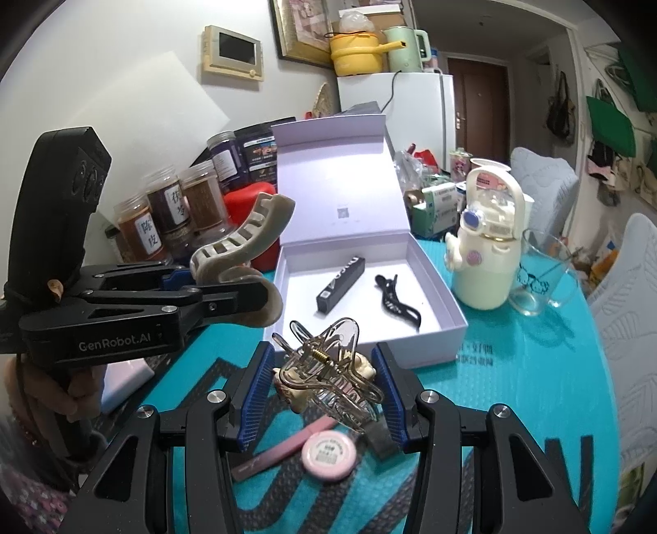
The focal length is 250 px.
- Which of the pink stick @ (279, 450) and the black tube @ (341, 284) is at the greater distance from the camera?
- The black tube
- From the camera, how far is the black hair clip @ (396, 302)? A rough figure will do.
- Roughly 328 millimetres
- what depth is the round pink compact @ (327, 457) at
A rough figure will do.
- Roughly 182 millimetres
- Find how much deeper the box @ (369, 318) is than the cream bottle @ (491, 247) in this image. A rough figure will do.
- Roughly 83 millimetres
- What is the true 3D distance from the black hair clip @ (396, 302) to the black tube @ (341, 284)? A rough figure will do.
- Roughly 86 millimetres
